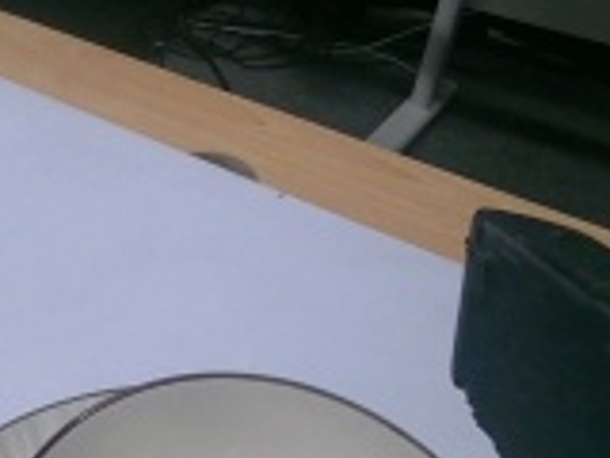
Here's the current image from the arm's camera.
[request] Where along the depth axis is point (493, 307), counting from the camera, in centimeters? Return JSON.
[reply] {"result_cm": 10.0}
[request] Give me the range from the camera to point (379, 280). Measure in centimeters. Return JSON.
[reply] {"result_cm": 36.6}
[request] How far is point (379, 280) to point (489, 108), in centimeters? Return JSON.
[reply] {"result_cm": 143.9}
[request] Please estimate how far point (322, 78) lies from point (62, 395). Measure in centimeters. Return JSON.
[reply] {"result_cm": 156.4}
